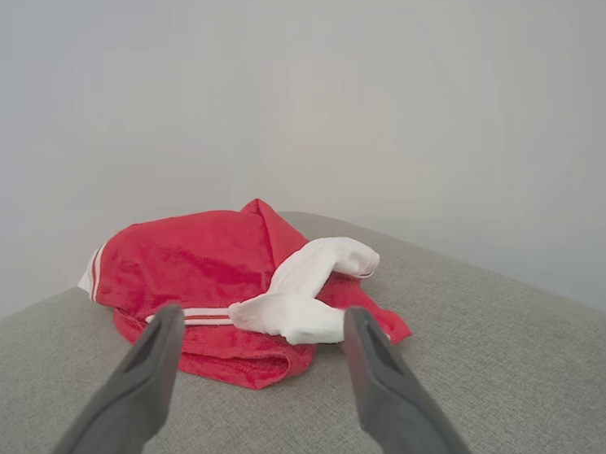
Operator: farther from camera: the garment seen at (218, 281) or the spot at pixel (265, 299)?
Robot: the garment seen at (218, 281)
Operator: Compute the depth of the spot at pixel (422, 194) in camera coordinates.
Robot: 532mm
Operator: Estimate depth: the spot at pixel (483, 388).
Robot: 238mm
